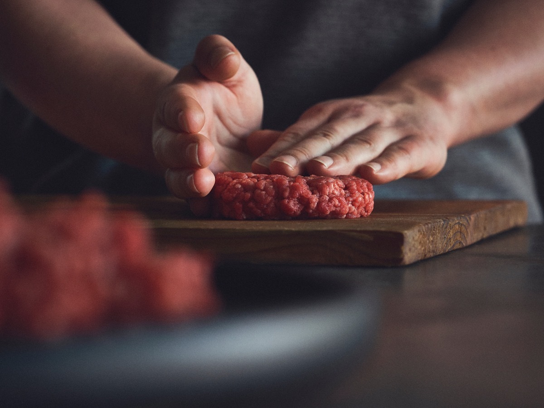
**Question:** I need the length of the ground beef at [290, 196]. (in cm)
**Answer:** 10.5

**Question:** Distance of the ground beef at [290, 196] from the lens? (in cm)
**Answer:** 62.4

